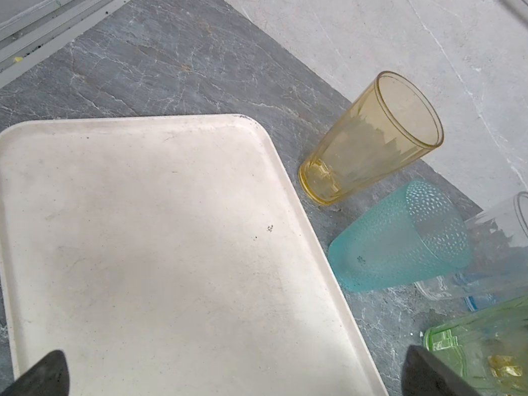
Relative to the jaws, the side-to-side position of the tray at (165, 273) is 58 mm to the left.
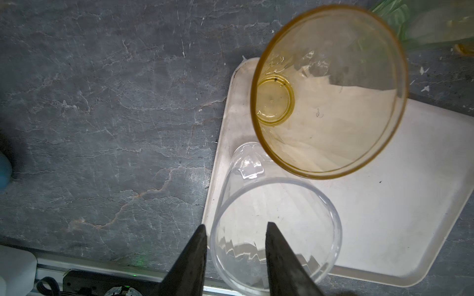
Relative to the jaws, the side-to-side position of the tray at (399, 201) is 254 mm to the right.
